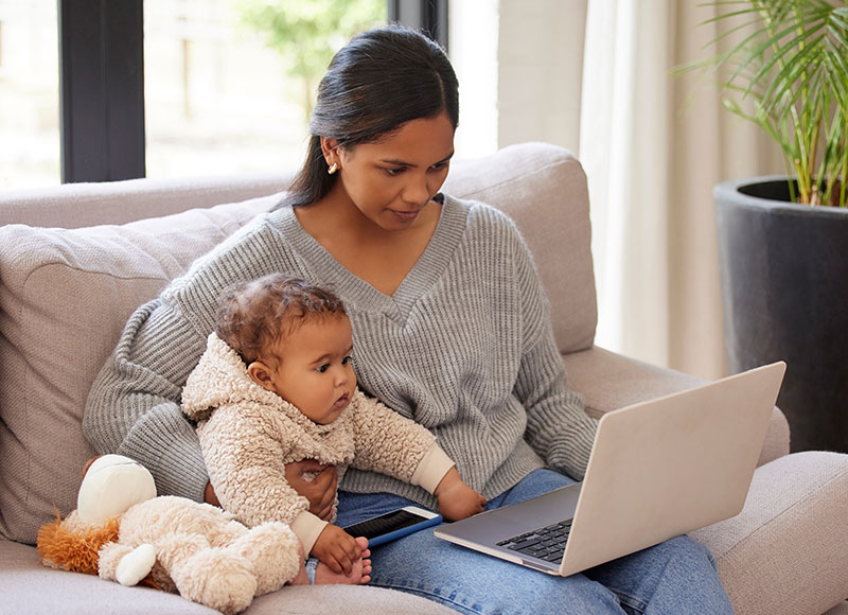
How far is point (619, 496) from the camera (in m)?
2.368
